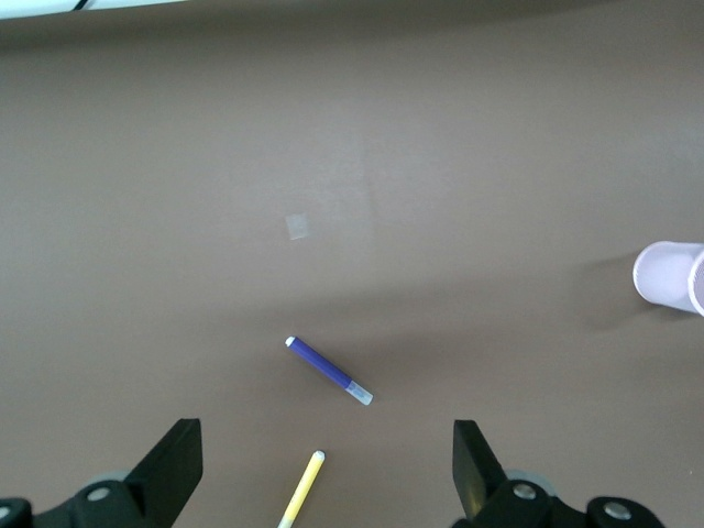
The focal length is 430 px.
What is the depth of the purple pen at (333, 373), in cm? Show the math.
Physical span ≈ 13.3 cm
Edge pixels: (288, 339), (370, 401)
Apparent span = sqrt((370 - 288)^2 + (401 - 339)^2) = 103 px
Depth = focal length * physical span / apparent span = 430 * 13.3 / 103 = 55.5 cm
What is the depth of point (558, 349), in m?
0.554
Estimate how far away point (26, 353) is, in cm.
54.0
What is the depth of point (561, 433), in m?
0.564
